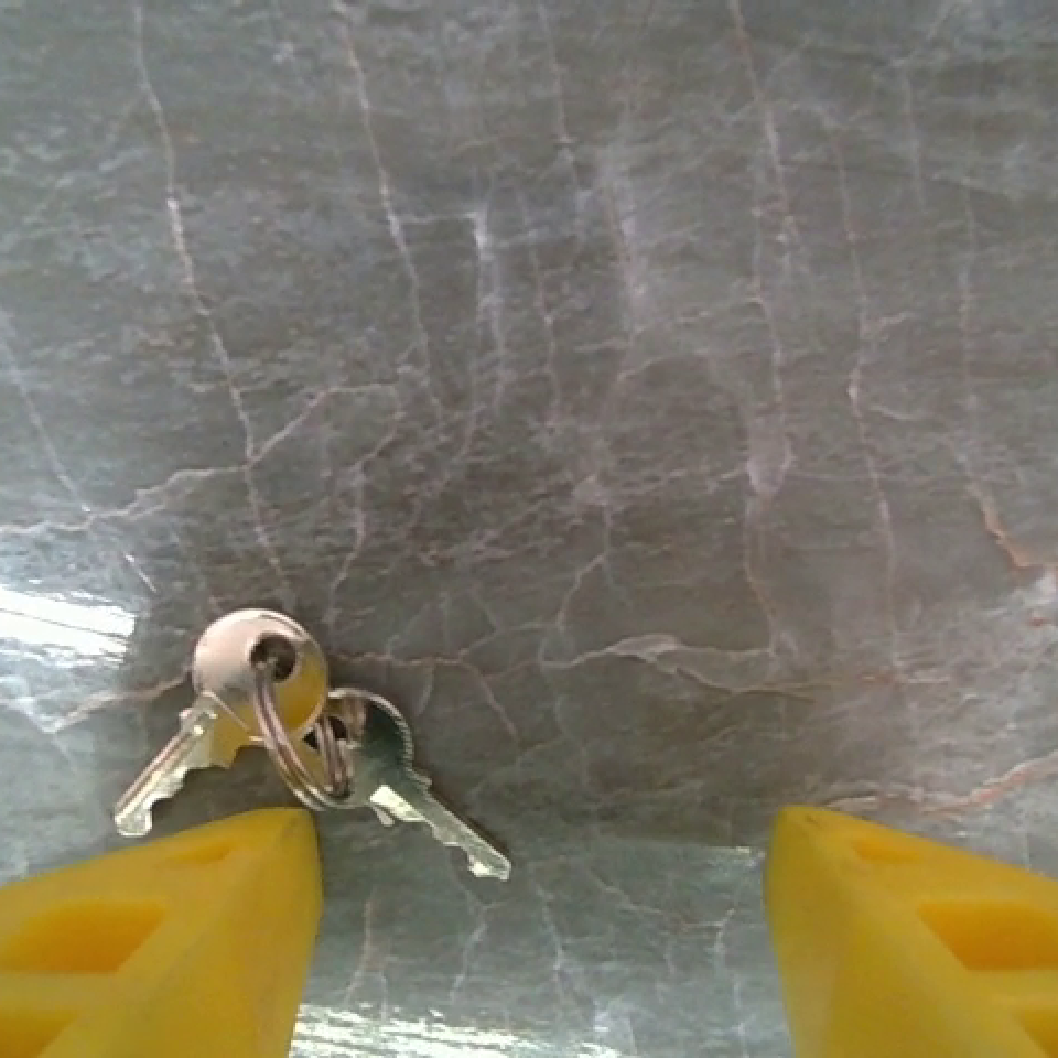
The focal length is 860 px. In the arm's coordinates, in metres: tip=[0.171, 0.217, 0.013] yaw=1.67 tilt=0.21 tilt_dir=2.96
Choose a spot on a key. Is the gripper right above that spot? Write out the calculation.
Key: at (214, 726)
Going straight down, the gripper lands at: (542, 835)
Offset right in the image ≈ -0.034 m
Offset up in the image ≈ 0.014 m
Image right, in the arm's axes = (cos(yaw), sin(yaw)) = (cos(1.67), sin(1.67)) = (-0.099, 0.995)
Image up, in the arm's axes = (-sin(yaw), cos(yaw)) = (-0.995, -0.099)
Move = offset right * image right + offset up * image up = -0.034 * (-0.099, 0.995) + 0.014 * (-0.995, -0.099) = (-0.011, -0.035) m
Target = tip + move = (0.171, 0.217) + (-0.011, -0.035) = (0.160, 0.182) m
Length of the move = sqrt((-0.011)^2 + (-0.035)^2) = 0.037 m
Lined up (within 0.02 m)? 0.037 >= 0.02, so no
